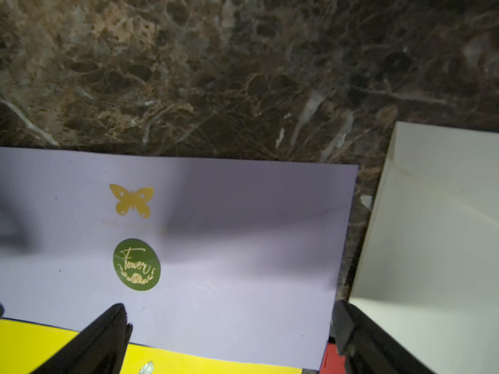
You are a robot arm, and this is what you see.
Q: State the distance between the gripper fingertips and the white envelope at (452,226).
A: approx 108 mm
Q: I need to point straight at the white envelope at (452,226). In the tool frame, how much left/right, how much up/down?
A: right: 102 mm and up: 32 mm
